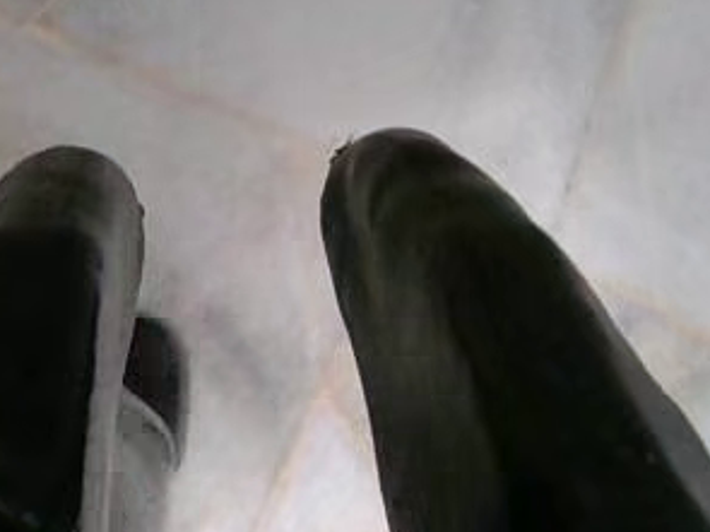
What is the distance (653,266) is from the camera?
27.70 inches

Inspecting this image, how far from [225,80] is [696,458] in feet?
1.87

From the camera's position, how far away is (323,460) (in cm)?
64.7

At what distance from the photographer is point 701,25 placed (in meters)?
0.71

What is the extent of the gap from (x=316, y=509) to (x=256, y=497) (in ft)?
0.14

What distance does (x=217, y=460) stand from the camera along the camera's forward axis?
630mm

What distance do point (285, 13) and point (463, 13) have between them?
0.12 metres

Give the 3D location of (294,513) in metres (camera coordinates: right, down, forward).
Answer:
(-0.042, 0.164, 0.643)

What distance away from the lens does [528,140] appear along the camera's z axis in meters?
0.68

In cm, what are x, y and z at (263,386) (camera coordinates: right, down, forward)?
(-6.2, 7.9, 63.6)

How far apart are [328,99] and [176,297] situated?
163 millimetres

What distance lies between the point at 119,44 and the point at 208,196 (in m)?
0.11

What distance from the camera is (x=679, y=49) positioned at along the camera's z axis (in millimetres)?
702

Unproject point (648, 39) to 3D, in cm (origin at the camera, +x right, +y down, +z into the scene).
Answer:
(19.4, -15.3, 69.7)

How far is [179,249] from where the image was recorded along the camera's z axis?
2.038 ft

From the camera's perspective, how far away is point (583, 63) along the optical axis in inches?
26.99

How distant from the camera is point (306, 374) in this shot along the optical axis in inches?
25.33

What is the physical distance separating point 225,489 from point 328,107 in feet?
0.85
